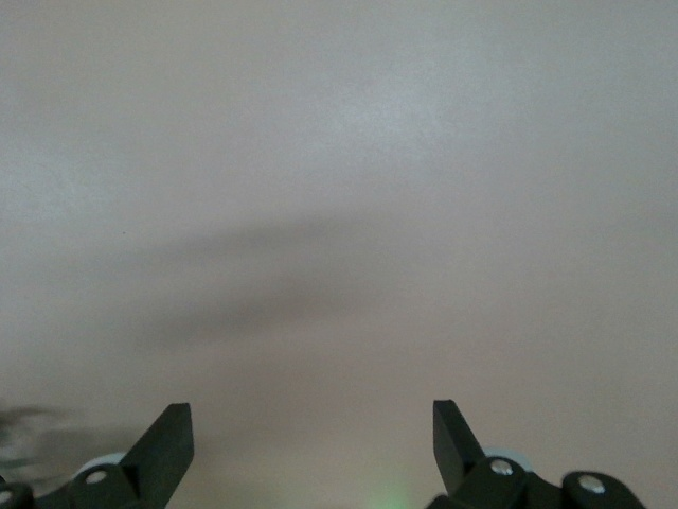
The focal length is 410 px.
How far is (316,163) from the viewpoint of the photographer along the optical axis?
538 mm

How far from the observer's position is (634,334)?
1.949 feet

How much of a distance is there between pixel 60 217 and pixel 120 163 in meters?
0.11

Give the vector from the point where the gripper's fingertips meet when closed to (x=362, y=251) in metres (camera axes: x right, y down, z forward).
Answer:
(0.040, -0.066, 0.399)

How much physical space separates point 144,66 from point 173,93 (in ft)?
0.15

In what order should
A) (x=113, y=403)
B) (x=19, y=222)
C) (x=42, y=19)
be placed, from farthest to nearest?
(x=113, y=403)
(x=19, y=222)
(x=42, y=19)

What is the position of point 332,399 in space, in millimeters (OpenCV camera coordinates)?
(-14, 212, 609)

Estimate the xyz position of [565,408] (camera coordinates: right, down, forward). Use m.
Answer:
(0.340, 0.232, 0.618)

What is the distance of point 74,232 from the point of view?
55.2 cm

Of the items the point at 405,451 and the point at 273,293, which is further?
the point at 405,451

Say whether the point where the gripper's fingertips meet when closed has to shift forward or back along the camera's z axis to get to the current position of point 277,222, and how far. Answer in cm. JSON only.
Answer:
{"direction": "forward", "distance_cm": 38.9}

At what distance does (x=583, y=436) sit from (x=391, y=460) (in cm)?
29.9

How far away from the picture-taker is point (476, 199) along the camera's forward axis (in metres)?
0.55

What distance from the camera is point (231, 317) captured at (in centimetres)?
58.0

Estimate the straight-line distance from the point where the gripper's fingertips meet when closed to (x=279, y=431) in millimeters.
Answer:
505

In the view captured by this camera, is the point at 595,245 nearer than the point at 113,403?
Yes

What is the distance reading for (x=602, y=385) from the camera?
0.61 metres

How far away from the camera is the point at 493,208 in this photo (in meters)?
0.55

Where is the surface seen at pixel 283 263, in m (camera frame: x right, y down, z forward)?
(-0.080, 0.010, 0.565)

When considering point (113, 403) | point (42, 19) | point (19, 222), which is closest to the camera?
point (42, 19)

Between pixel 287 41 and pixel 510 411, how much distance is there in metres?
0.61

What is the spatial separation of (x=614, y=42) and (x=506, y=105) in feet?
0.50

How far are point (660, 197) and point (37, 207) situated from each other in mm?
842

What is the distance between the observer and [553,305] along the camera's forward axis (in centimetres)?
58.3

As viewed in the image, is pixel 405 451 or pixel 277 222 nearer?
pixel 277 222

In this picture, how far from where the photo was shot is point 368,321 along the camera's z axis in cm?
58.4

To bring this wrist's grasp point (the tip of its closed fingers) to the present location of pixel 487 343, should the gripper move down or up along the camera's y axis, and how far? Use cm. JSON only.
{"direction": "down", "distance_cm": 6.6}
